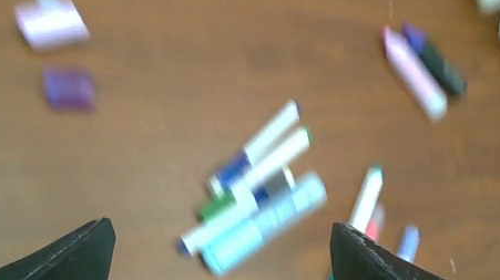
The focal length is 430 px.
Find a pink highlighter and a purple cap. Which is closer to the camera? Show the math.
Pink highlighter: at (404, 59), depth ≈ 43.0 cm
Purple cap: at (68, 86), depth ≈ 30.4 cm
Depths: 30.4 < 43.0
Closer to the camera: purple cap
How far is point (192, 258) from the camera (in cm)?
32.3
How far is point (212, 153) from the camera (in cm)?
34.7
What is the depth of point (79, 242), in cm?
11.7
